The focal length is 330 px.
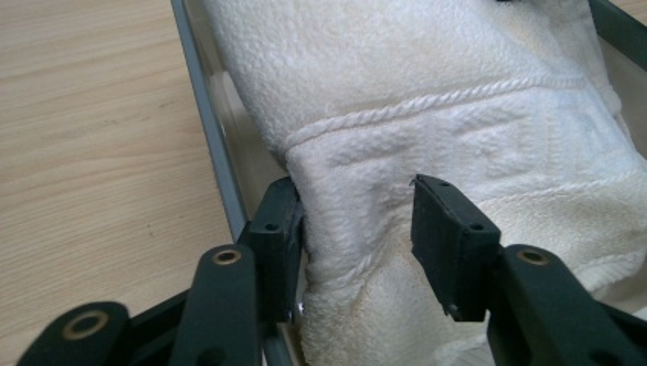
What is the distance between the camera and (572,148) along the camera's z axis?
121mm

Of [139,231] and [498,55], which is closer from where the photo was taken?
[498,55]

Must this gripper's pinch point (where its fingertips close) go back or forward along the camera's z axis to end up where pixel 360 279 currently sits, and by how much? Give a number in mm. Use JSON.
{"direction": "back", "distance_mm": 18}

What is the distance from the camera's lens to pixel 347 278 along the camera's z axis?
9.3cm

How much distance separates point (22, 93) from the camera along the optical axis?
0.240 metres

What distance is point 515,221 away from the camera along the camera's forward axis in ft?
0.380

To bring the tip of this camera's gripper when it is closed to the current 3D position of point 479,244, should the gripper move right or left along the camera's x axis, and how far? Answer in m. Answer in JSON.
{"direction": "right", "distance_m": 0.023}

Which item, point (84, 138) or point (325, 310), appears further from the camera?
point (84, 138)

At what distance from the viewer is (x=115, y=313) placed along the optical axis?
0.054m

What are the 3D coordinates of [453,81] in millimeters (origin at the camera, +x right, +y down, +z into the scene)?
(44, -33, 109)

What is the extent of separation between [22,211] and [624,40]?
12.90 inches

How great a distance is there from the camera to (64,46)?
26.8 cm

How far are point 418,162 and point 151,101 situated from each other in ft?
0.687

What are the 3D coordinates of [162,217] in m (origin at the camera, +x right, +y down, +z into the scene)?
(-0.093, 0.020, 0.192)

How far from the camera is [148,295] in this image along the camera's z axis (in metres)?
0.170

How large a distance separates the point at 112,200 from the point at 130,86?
3.87 inches

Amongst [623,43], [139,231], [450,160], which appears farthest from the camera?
[139,231]

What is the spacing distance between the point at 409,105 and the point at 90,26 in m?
0.309

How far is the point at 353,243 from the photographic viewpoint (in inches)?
3.70

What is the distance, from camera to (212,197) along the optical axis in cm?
20.0

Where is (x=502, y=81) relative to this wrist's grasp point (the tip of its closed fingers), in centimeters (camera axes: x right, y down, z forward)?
(5.3, -4.2, 0.3)

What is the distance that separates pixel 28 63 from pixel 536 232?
35.4 centimetres

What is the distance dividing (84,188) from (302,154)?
178 mm

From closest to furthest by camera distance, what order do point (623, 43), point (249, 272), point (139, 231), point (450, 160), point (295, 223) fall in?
point (249, 272)
point (295, 223)
point (450, 160)
point (623, 43)
point (139, 231)

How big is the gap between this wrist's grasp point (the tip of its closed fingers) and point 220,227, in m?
0.106

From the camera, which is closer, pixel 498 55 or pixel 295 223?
pixel 295 223

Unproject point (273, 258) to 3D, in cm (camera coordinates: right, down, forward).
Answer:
(-1.1, 1.7, 7.4)
